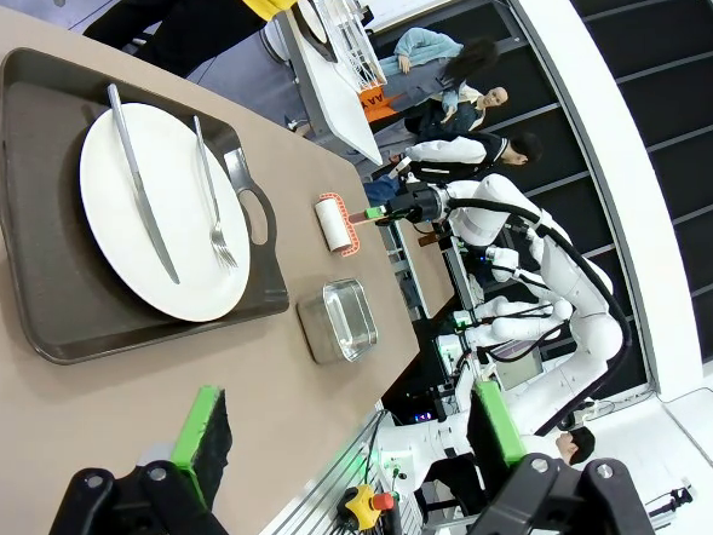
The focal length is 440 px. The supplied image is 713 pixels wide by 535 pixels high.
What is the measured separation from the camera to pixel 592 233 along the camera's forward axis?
418.1 cm

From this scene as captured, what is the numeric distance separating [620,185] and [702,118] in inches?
53.43

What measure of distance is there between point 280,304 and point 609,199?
4377 mm

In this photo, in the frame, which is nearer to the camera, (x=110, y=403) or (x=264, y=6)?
(x=110, y=403)

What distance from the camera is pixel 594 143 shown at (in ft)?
12.868

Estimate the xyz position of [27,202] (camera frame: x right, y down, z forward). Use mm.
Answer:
(-267, -54, 285)

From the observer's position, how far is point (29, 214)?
0.285 metres

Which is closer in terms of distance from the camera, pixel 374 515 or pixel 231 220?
pixel 231 220

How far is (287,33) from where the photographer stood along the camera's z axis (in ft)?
4.280

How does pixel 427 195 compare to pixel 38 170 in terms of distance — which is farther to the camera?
pixel 427 195

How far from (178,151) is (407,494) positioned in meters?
1.030

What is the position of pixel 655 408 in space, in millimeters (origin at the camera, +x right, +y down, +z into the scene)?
(3079, 1427, 3619)

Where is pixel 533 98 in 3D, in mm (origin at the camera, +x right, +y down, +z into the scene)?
(1917, -1823, 4262)

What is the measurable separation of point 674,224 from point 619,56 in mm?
1876

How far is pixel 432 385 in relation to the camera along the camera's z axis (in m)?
2.029

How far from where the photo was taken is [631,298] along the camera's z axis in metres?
4.013

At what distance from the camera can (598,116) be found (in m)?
3.890

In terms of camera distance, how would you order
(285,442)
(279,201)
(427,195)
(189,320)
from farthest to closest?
(427,195) > (279,201) > (285,442) > (189,320)

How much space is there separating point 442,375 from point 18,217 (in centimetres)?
196.1

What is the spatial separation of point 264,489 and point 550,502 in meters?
0.433

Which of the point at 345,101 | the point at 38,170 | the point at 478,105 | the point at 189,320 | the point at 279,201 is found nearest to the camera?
the point at 38,170

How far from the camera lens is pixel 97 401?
0.301m

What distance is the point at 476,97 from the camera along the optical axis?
3175 millimetres
